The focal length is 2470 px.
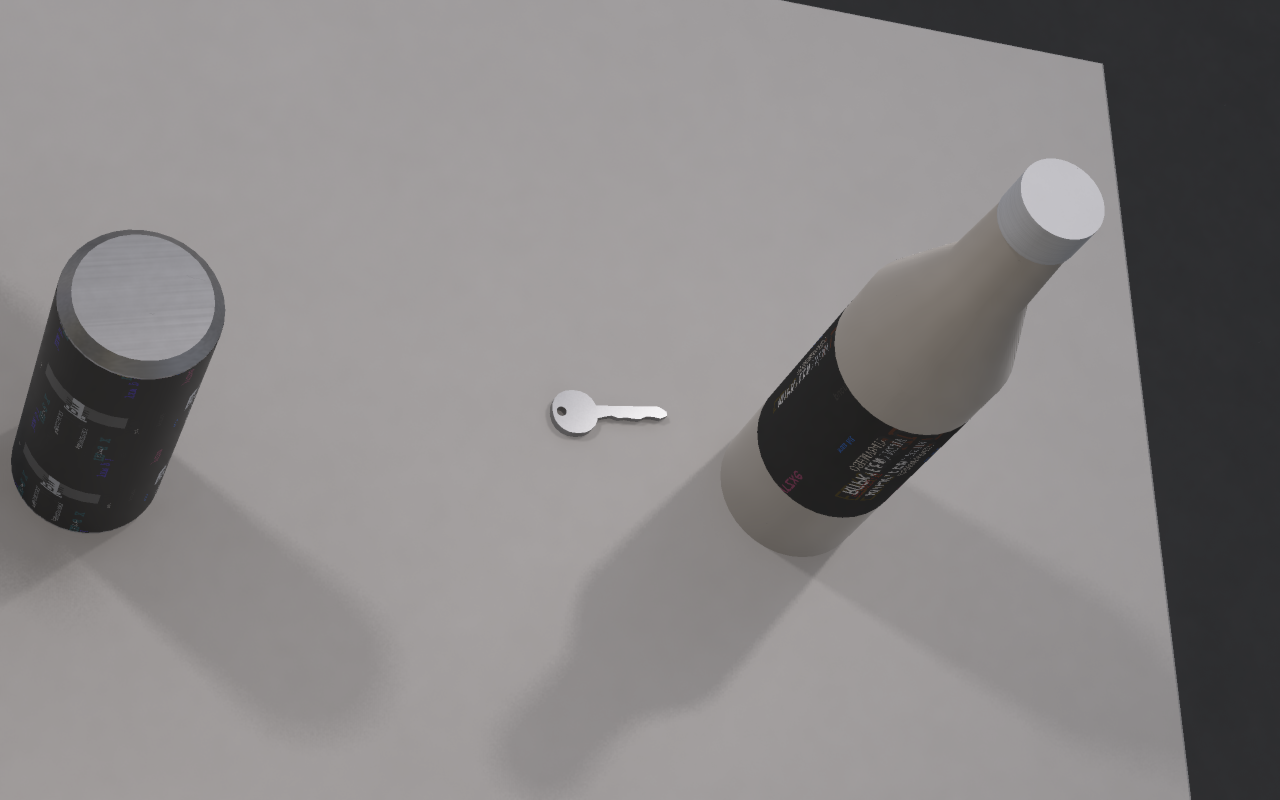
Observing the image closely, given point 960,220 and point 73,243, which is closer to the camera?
point 73,243

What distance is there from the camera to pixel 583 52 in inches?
41.25

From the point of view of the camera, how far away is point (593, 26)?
105.6 cm

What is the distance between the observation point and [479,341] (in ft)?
3.18

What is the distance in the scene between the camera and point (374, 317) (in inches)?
37.72

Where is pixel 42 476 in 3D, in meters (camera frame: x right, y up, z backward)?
(-0.205, -0.026, -0.848)

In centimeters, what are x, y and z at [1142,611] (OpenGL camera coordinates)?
(20.7, -8.7, -101.8)

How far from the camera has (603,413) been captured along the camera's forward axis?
3.181 feet

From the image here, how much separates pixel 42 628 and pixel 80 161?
191mm

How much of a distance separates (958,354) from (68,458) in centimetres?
30.2

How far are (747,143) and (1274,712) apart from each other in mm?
1005

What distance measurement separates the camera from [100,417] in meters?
0.80

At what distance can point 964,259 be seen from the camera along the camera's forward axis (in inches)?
32.36

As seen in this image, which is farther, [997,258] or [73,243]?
[73,243]

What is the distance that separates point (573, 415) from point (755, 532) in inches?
3.33

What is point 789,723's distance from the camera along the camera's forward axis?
941mm

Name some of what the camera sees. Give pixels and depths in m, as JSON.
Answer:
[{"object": "bottle", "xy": [903, 368], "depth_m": 0.851}]
